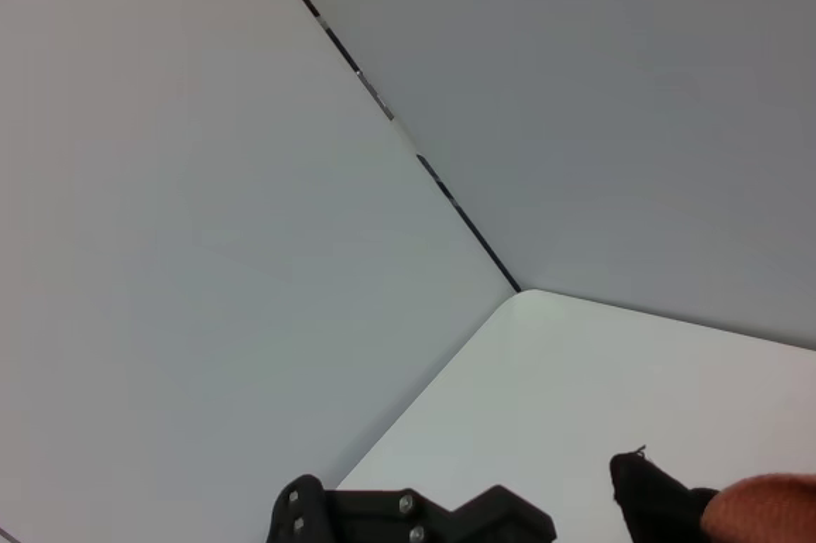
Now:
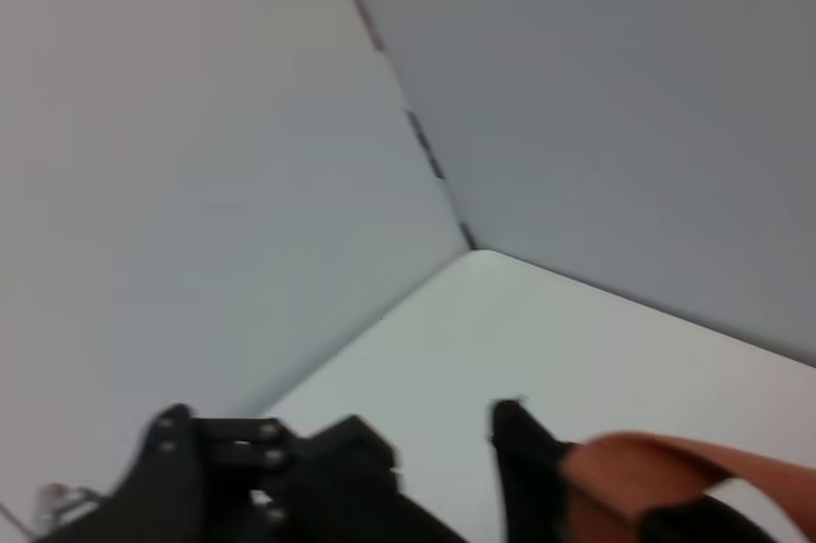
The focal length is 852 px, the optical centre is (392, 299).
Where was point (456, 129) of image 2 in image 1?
[478, 179]
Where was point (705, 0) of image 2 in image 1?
[685, 26]
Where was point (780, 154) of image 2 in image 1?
[792, 158]
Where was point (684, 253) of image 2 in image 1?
[722, 266]
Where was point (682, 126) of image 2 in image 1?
[691, 146]
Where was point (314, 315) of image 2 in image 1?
[371, 382]
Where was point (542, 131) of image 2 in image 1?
[559, 170]
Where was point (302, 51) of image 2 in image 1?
[318, 133]
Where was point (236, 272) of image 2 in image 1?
[289, 354]
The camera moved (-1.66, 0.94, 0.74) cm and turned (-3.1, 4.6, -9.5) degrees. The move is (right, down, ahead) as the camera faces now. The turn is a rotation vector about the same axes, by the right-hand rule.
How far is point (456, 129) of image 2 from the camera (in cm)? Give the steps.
Match in image 1: (478, 179)
Lens distortion: small
With the camera's turn undone = (478, 179) rotated by (3.1, -4.6, 9.5) degrees = (433, 143)
Disparity in x = 433 − 456 = -23 px
Pixels from centre = 433 − 392 = 41 px
Depth = (focal length × move right − pixels from centre × move ahead) / disparity = (852 × (-1.66) − 41 × 0.74) / (-23) = (-1414.32 − 30.34) / (-23) = -1444.66 / (-23) = 62.8 cm
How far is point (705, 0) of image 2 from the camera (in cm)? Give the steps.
Match in image 1: (685, 26)
Lens distortion: small
With the camera's turn undone = (685, 26) rotated by (3.1, -4.6, 9.5) degrees = (659, 29)
Disparity in x = 659 − 705 = -46 px
Pixels from centre = 659 − 392 = 267 px
Depth = (focal length × move right − pixels from centre × move ahead) / disparity = (852 × (-1.66) − 267 × 0.74) / (-46) = (-1414.32 − 197.58) / (-46) = -1611.9 / (-46) = 35.0 cm
